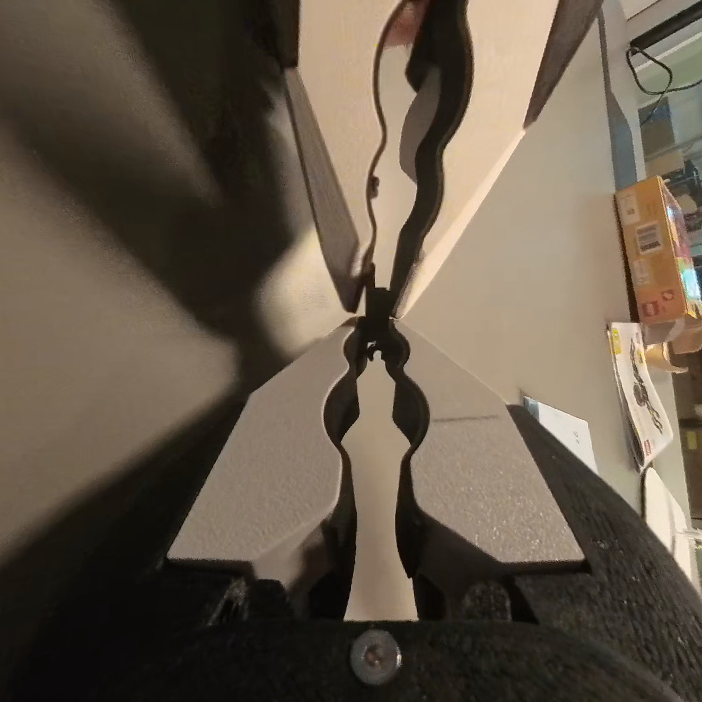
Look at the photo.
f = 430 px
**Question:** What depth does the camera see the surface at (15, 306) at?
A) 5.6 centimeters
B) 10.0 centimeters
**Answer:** B

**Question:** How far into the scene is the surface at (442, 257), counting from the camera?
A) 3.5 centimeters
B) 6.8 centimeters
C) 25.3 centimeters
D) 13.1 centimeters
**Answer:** D

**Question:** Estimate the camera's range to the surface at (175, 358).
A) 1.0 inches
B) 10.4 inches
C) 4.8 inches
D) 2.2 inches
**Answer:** C

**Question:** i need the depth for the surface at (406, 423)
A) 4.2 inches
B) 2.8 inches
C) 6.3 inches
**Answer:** A

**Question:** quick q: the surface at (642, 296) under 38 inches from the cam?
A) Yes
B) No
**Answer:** A

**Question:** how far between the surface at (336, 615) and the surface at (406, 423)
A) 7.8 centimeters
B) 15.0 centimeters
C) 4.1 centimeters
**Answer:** A

